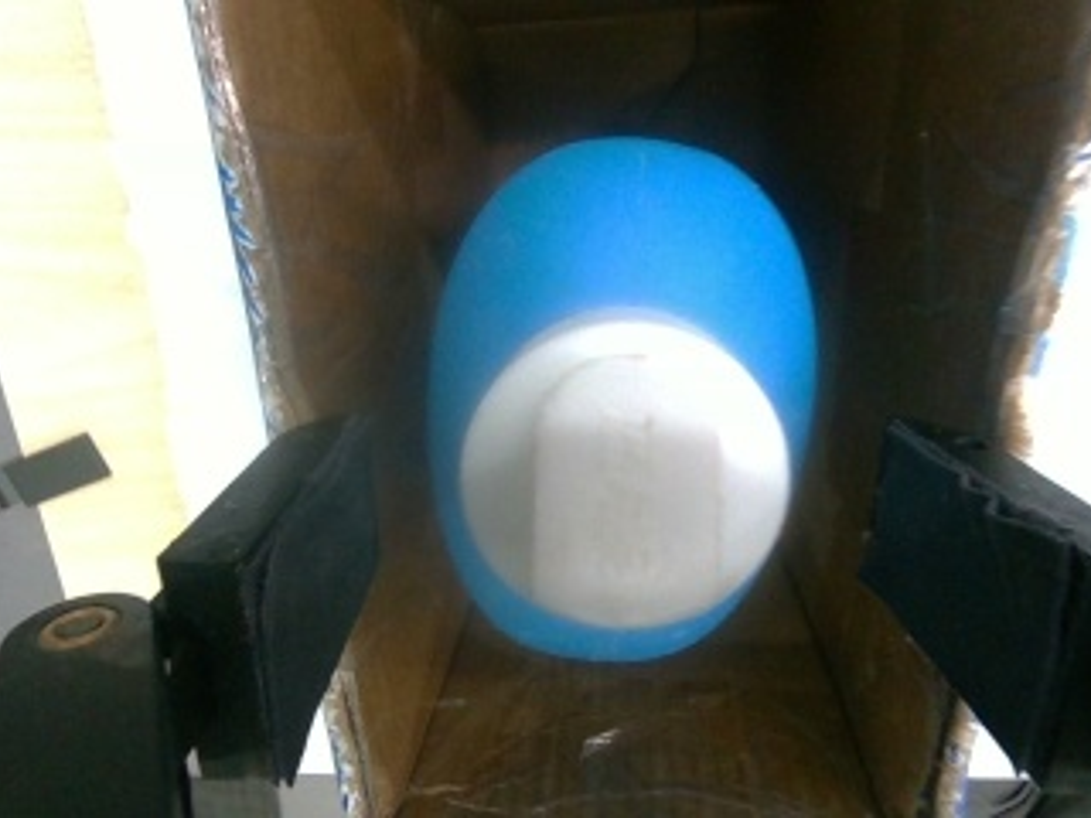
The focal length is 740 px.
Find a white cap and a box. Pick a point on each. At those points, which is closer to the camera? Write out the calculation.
White cap: pixel (622, 458), depth ≈ 6.7 cm
Box: pixel (908, 114), depth ≈ 12.3 cm
Comparison: 6.7 < 12.3
Closer to the camera: white cap
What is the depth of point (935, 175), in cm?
11.3
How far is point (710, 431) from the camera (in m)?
0.066
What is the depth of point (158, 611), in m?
0.063
